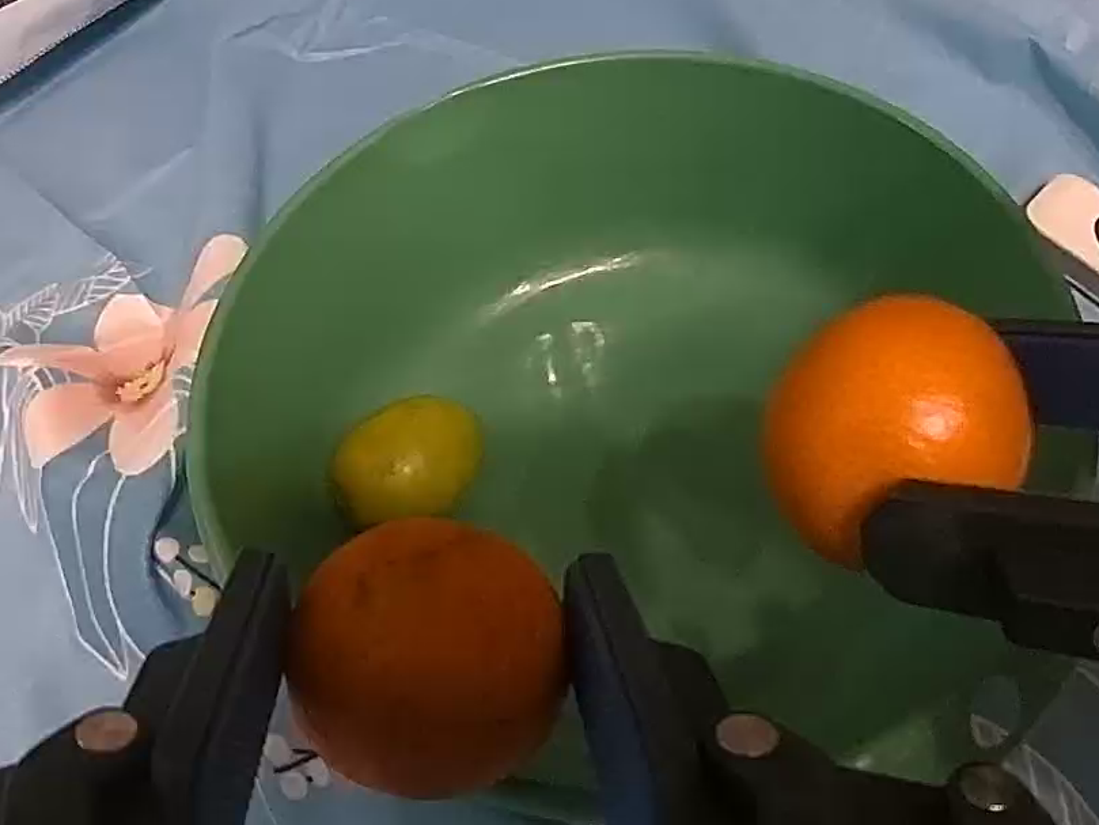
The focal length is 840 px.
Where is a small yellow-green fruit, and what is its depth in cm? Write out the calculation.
Pixel: (405, 460)
Edge pixels: (329, 473), (482, 447)
Apparent size = √((482 - 329)² + (473 - 447)²) = 155 px
Actual size ≈ 4.3 cm
Depth = focal length × actual size / apparent size = 840 × 4.3 / 155 = 23.3 cm
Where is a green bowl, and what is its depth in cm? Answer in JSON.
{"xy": [704, 131], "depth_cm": 23.8}
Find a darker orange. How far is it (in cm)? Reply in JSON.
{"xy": [428, 657], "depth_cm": 10.0}
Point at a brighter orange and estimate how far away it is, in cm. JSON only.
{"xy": [897, 419], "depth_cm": 10.2}
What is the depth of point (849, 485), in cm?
10.5
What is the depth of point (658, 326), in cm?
25.9
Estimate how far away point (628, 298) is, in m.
0.265
